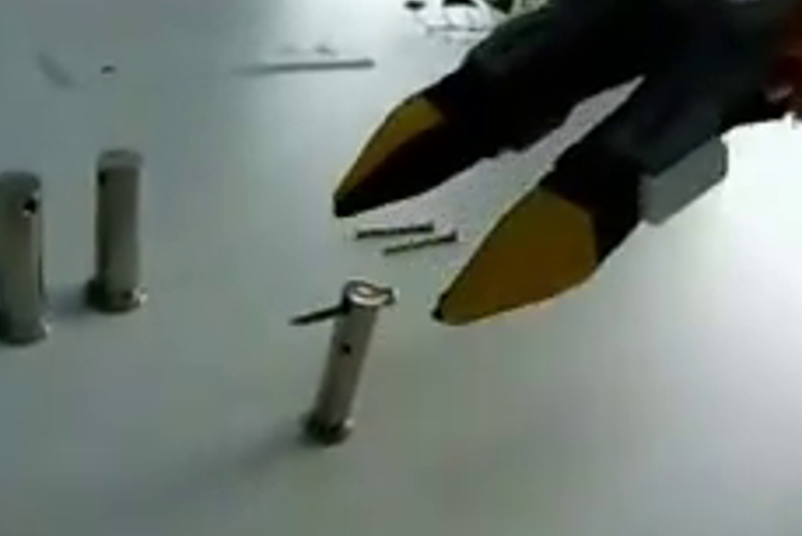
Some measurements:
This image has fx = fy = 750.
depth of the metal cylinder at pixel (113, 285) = 29 centimeters
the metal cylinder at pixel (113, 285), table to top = 7 centimeters
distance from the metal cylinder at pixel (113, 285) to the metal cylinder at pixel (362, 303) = 12 centimeters
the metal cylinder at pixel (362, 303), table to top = 6 centimeters
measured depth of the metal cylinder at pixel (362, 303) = 24 centimeters
